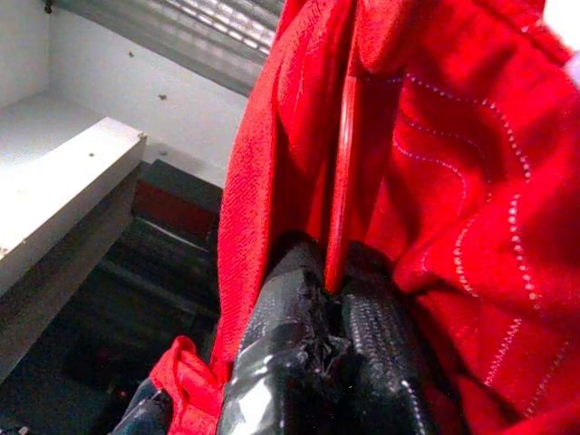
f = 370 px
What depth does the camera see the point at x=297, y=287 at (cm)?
approximately 6.4cm
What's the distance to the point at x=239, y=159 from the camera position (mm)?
approximately 96mm
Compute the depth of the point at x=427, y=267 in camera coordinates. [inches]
approximately 3.0in
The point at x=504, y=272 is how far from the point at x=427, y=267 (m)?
approximately 0.015m
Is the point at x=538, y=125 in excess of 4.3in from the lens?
no
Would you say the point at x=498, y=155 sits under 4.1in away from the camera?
yes
